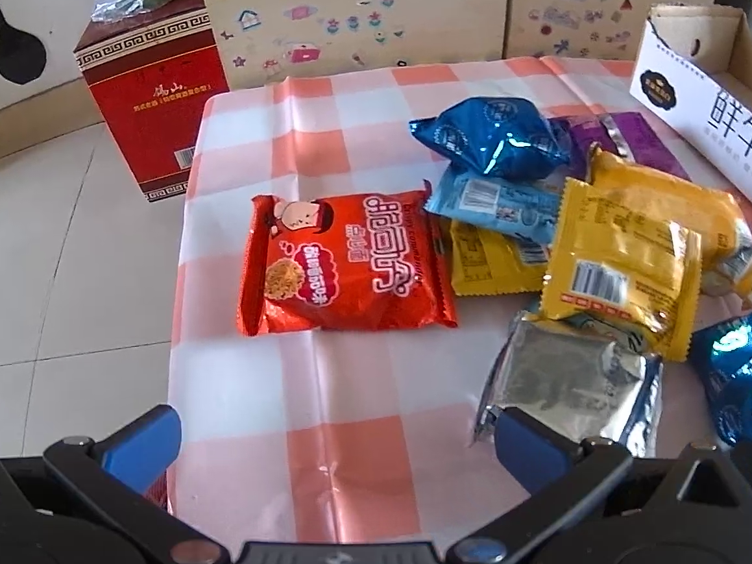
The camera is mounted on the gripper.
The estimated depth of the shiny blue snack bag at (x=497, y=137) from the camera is 24.1 cm.
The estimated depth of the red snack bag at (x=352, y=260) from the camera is 22.7 cm.
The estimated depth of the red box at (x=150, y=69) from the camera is 55.0 cm.
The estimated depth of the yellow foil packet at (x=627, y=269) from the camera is 19.2 cm.
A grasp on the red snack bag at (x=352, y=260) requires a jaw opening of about 9.8 cm.
